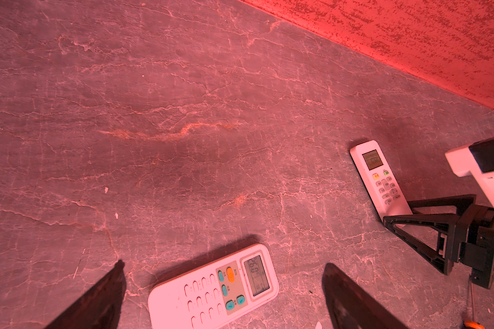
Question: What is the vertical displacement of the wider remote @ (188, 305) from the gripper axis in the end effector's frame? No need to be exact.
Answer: Down: 0.12 m

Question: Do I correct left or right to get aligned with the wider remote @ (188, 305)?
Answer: Left

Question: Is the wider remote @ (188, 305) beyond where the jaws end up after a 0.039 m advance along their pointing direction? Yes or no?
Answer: Yes

